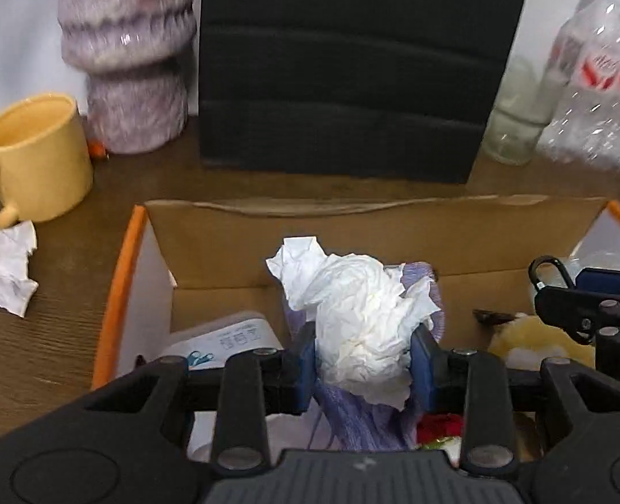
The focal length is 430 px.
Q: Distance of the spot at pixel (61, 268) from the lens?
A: 28.8 centimetres
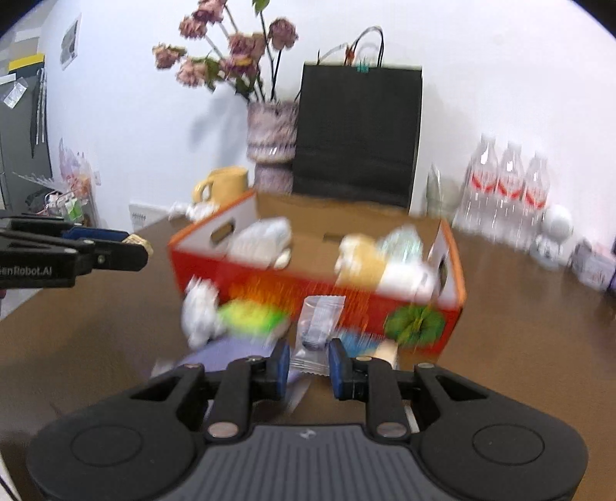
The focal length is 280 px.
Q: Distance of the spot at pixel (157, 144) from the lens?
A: 93.2 centimetres
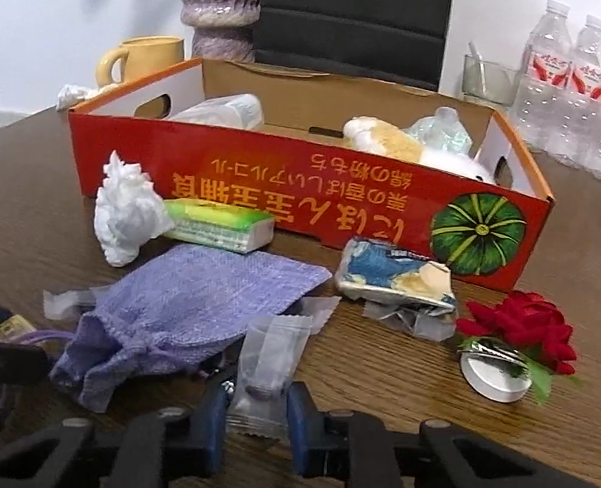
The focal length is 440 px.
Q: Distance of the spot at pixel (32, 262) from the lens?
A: 25.0 centimetres
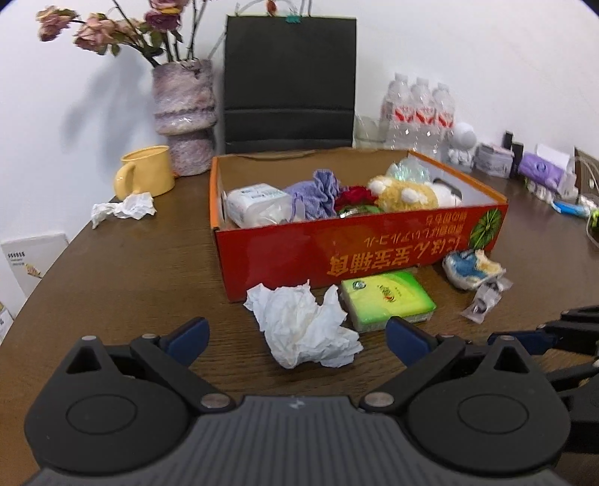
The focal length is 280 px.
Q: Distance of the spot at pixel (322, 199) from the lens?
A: 30.7 centimetres
